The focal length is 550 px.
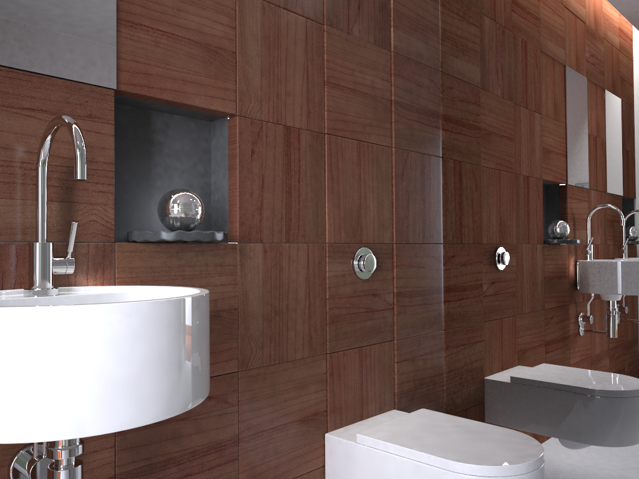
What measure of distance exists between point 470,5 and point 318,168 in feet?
2.98

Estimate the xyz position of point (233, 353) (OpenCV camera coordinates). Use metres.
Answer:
(-0.21, 0.28, 1.36)

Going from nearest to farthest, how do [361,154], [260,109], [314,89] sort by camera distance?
1. [260,109]
2. [314,89]
3. [361,154]

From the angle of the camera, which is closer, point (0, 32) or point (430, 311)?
point (0, 32)

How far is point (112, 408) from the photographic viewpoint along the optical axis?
28.0 inches

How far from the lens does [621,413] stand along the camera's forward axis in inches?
63.3

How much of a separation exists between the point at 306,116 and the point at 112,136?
0.58m

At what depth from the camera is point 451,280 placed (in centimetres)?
200

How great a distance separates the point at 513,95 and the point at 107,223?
4.50 feet

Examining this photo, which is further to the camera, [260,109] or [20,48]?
[260,109]

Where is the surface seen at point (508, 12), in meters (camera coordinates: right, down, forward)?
(0.64, -0.76, 1.86)

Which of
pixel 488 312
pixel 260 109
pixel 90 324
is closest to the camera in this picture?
pixel 90 324

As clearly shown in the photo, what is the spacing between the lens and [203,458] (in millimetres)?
1289

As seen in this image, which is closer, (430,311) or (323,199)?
(323,199)

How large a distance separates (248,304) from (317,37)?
31.0 inches

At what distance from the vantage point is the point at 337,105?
164 centimetres

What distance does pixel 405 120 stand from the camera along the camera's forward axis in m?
1.87

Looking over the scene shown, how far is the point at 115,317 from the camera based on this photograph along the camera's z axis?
2.35ft

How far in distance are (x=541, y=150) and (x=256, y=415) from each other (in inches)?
47.3

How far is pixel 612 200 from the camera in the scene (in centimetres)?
163

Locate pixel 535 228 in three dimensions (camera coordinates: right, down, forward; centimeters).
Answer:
(70, -4, 179)

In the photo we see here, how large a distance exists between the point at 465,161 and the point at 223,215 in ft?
3.17

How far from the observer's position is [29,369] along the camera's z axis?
0.68 m
